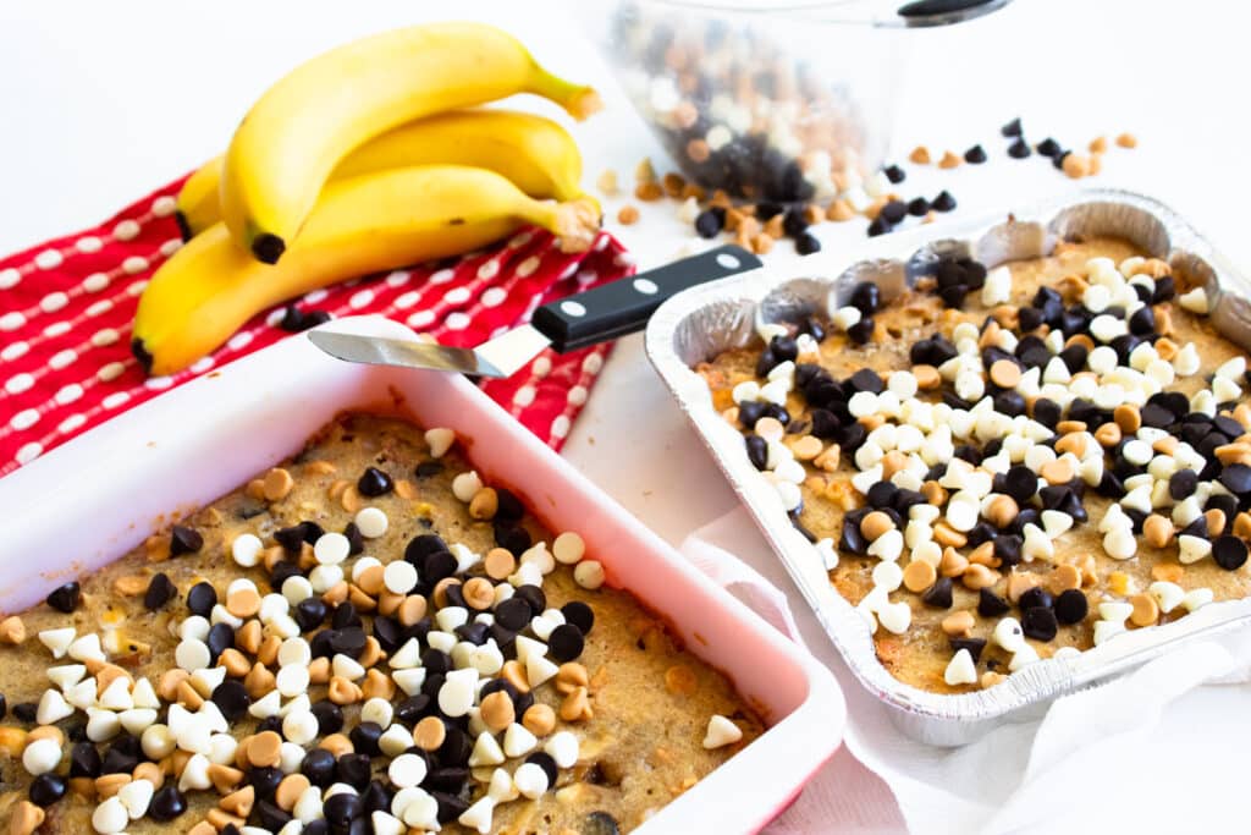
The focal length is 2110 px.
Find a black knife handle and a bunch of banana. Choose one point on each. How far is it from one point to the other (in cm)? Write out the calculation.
Black knife handle: pixel (633, 300), depth: about 77.3 cm
Bunch of banana: pixel (364, 181), depth: about 82.0 cm
Offset across the image: about 11.5 cm
Depth offset = 82.0 - 77.3 = 4.7 cm
Straight-line distance = sqrt(offset across the image^2 + depth offset^2) = sqrt(11.5^2 + 4.7^2) = 12.4 cm
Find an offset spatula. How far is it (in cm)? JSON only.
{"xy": [549, 323], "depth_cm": 76.2}
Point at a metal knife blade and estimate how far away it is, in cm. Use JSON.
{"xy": [437, 355], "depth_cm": 72.7}
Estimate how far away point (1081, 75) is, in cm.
95.5
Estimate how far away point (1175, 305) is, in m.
0.79
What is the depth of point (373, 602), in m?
0.68
